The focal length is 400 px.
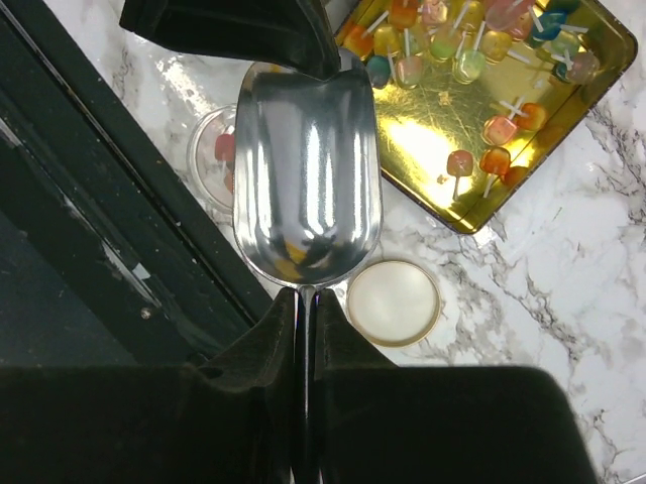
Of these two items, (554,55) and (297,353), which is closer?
(297,353)

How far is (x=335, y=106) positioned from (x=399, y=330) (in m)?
0.273

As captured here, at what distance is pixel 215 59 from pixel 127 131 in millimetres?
105

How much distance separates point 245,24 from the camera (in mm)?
145

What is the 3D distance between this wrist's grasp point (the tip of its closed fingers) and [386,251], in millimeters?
219

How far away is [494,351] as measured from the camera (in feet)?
1.235

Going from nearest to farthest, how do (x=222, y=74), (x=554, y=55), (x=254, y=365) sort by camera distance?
(x=254, y=365) < (x=554, y=55) < (x=222, y=74)

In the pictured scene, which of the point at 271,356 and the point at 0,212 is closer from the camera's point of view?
the point at 271,356

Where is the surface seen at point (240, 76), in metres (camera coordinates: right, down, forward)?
(-0.071, -0.140, 0.329)

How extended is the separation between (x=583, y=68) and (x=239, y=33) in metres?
0.268

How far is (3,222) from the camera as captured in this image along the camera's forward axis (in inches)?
14.80

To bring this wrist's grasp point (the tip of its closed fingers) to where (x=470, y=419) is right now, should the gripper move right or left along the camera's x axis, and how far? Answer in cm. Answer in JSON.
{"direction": "right", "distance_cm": 1.7}

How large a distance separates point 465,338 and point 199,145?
11.90 inches

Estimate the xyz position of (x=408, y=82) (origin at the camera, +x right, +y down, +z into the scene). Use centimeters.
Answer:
(6.5, -12.8, 31.0)

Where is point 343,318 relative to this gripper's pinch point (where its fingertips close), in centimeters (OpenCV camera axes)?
(1.1, 0.1, -4.0)

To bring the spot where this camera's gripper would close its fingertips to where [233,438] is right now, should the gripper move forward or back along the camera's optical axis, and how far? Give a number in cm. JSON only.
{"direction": "back", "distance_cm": 10.2}

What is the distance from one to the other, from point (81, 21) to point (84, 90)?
2.14 inches

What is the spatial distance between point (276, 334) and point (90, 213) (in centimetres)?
34.9

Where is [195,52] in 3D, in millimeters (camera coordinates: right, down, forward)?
(-50, -73, 149)

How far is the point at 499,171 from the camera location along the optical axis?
32.0cm

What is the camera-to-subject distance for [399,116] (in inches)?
12.76

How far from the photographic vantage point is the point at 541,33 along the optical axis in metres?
0.289

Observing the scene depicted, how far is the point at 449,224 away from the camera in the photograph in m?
0.313

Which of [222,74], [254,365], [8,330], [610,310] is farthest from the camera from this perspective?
[8,330]

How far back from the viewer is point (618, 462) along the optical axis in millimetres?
397

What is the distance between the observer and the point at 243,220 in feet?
0.436
